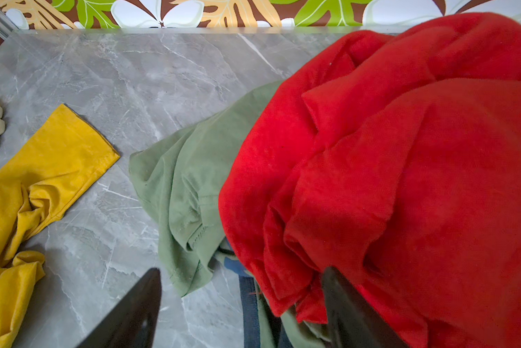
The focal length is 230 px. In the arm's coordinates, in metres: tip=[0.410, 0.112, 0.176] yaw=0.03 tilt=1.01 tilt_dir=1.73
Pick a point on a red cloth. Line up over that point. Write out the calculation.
Red cloth: at (401, 174)
Spot straight below the gripper: (261, 285)
Error right in the image: about 0.073 m
Error up in the image: about 0.037 m
Image right, in the arm's axes = (cos(yaw), sin(yaw)) = (cos(0.03), sin(0.03)) = (1.000, 0.030)
Image up, in the arm's axes = (-sin(yaw), cos(yaw)) = (-0.030, 1.000)
Move = error right * image right + error up * image up = 0.073 * (1.000, 0.030) + 0.037 * (-0.030, 1.000) = (0.072, 0.039) m
Target = tip + move = (0.410, 0.112) + (0.072, 0.039) = (0.482, 0.151) m
Distance to move = sqrt(0.072^2 + 0.039^2) = 0.082 m
Lined up before the move (within 0.02 m)? 0.082 >= 0.02, so no
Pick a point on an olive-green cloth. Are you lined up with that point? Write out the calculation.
Olive-green cloth: at (179, 171)
Spot straight below the gripper: (261, 285)
Error right in the image: about -0.073 m
Error up in the image: about 0.088 m
Image right, in the arm's axes = (cos(yaw), sin(yaw)) = (cos(0.03), sin(0.03)) = (1.000, 0.030)
Image up, in the arm's axes = (-sin(yaw), cos(yaw)) = (-0.030, 1.000)
Move = error right * image right + error up * image up = -0.073 * (1.000, 0.030) + 0.088 * (-0.030, 1.000) = (-0.076, 0.086) m
Target = tip + move = (0.410, 0.112) + (-0.076, 0.086) = (0.334, 0.198) m
Distance to move = sqrt((-0.076)^2 + 0.086^2) = 0.115 m
Lined up (within 0.02 m)? 0.115 >= 0.02, so no
